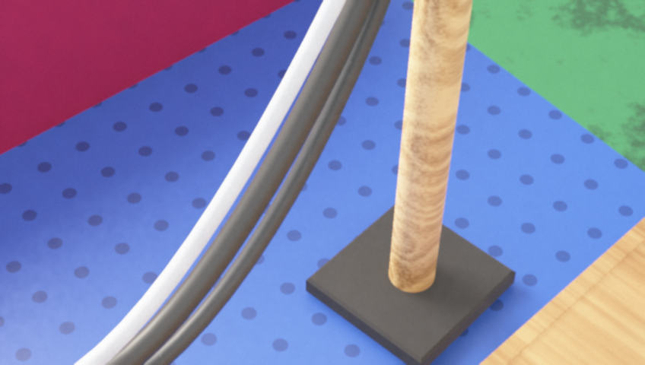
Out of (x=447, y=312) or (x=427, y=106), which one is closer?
(x=427, y=106)

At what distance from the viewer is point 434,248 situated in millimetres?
815

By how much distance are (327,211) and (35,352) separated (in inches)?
8.60

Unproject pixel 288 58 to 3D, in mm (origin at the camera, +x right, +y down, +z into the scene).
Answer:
(-26, -95, 1009)

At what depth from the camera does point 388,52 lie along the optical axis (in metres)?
1.02

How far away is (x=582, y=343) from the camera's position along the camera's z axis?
1.889 feet

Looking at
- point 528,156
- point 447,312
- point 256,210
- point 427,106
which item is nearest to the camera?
point 256,210

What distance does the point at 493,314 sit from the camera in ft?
2.78

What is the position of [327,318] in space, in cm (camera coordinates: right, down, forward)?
(0.3, 8.7, 84.3)

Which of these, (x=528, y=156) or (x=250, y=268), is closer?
(x=250, y=268)

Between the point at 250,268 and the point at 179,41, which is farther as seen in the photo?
the point at 179,41

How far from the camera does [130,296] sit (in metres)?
0.85

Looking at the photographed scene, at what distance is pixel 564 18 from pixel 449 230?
1.44 m

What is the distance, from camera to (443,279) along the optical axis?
847 mm

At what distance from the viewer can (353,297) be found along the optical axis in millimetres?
836

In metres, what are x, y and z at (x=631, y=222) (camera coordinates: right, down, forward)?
(0.212, 0.027, 0.904)

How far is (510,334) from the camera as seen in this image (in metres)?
0.84

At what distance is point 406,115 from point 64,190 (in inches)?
11.37

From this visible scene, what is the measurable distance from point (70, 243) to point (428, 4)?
13.11 inches

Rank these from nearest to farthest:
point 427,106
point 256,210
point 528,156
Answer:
point 256,210, point 427,106, point 528,156

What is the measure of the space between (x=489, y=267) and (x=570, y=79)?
1335 millimetres

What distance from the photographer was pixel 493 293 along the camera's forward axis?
0.84 metres

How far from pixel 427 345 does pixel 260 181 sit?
226 millimetres
